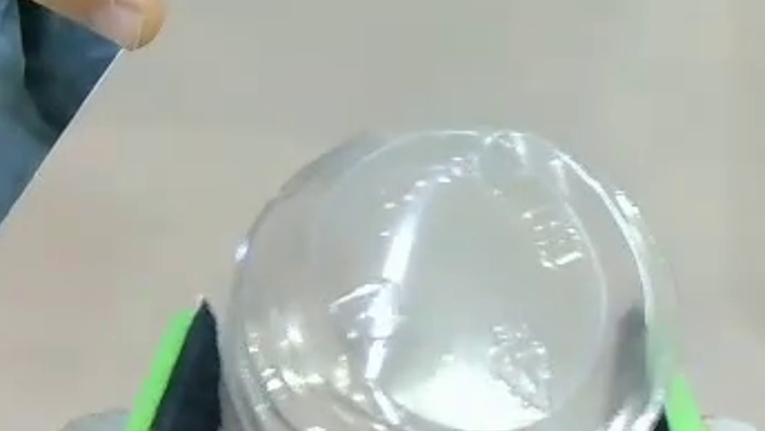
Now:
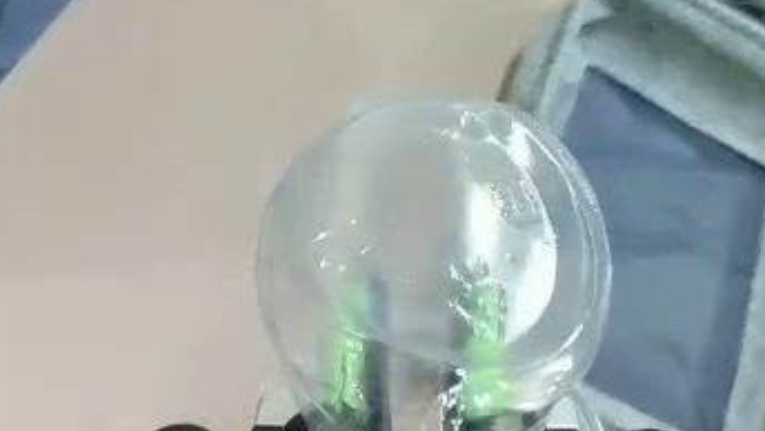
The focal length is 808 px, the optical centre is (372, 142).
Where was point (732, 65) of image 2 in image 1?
out of view
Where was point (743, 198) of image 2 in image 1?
out of view
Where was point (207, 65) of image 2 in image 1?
out of view
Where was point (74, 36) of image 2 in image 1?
out of view
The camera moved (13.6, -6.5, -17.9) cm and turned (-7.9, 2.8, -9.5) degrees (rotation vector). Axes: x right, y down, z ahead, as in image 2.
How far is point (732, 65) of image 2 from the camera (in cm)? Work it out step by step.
Match in image 1: out of view, so can't triangulate
Depth ≈ 50.4 cm
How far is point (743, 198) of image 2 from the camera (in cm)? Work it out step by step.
Match in image 1: out of view, so can't triangulate
Depth ≈ 50.5 cm
